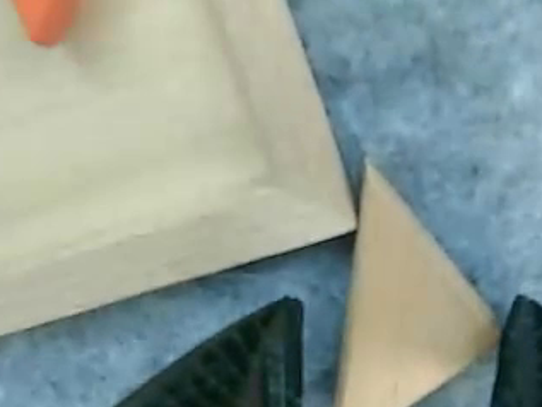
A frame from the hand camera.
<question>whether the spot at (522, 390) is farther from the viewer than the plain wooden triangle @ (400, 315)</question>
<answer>nope</answer>
